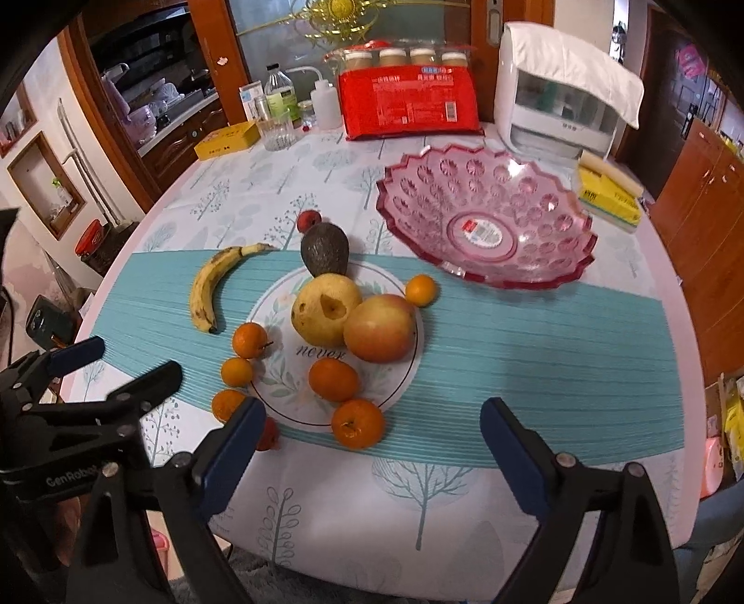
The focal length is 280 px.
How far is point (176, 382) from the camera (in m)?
0.12
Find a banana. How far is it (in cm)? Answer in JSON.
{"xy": [202, 290], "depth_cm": 31.6}
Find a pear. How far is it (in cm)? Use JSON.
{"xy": [326, 309], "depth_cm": 26.0}
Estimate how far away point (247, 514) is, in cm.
21.2
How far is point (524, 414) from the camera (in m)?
0.24
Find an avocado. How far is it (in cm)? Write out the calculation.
Location: (326, 253)
Edge pixels: (300, 250), (348, 247)
Span in the image = √((348 - 300)² + (250 - 247)²) = 48 px
Actual span ≈ 5.5 cm
Depth = focal length × actual span / span in the image = 280 × 5.5 / 48 = 32.1 cm
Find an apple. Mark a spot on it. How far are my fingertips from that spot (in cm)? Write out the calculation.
Where the fingertips would meet: at (375, 397), depth ≈ 12.9 cm
Apple: at (379, 328), depth ≈ 22.9 cm
Forward = object depth - fingertip depth = 22.9 - 12.9 = 10.0 cm
Right of the fingertips ≈ 0.4 cm
Down from the fingertips ≈ -3.0 cm
Straight-line distance = √(forward² + right² + down²) = √(10.0² + 0.4² + (-3.0)²) = 10.4 cm
